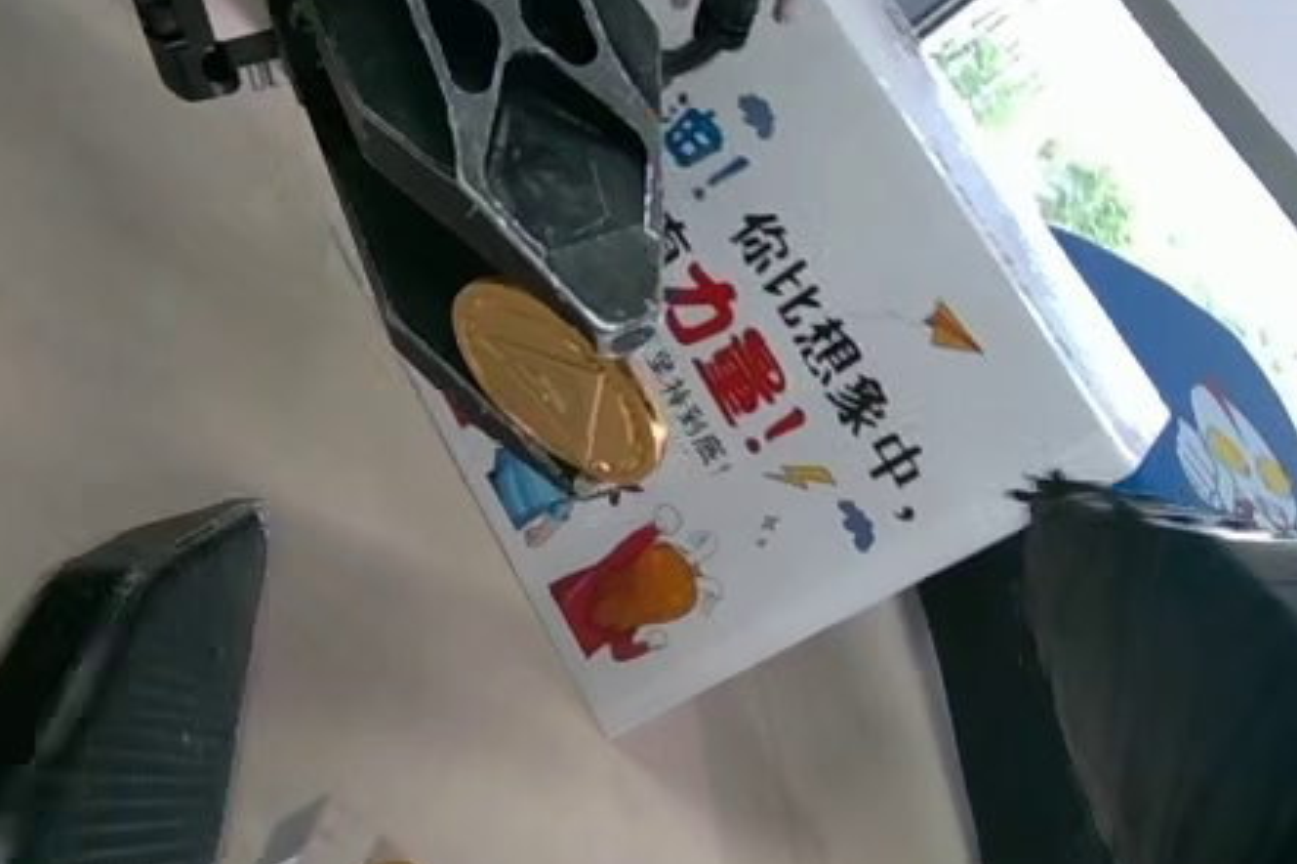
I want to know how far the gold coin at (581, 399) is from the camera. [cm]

I'd say 10.5 centimeters.

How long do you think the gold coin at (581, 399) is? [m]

Roughly 0.023 meters.

